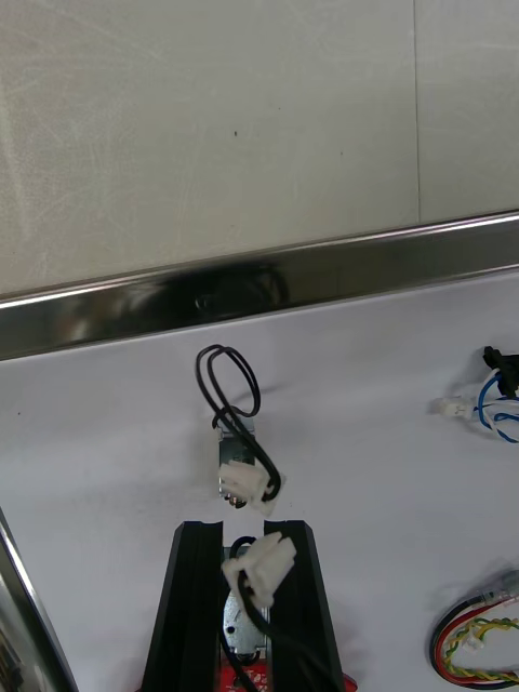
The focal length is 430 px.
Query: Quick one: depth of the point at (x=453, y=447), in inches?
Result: 5.3 inches
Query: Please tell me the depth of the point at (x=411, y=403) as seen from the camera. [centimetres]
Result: 12.8 centimetres
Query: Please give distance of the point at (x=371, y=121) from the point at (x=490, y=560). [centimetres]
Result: 15.7 centimetres
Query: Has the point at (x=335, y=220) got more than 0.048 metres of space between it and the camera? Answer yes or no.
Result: yes
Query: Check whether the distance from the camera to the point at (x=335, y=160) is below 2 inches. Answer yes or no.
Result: no
